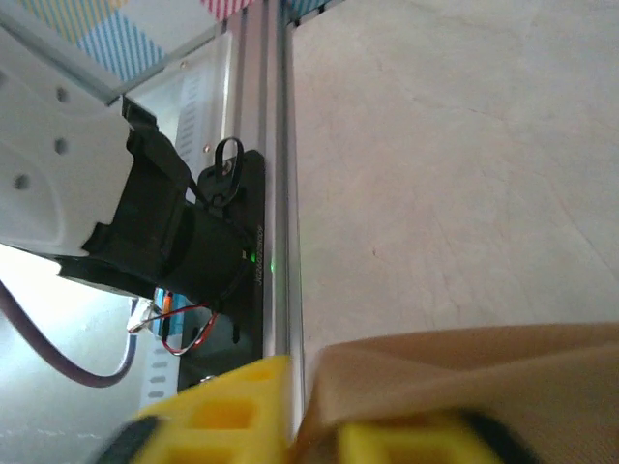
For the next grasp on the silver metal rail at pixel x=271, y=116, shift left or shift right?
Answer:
left
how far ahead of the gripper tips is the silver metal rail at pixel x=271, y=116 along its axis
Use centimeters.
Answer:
28.4
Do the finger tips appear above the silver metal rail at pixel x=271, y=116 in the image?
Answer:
no
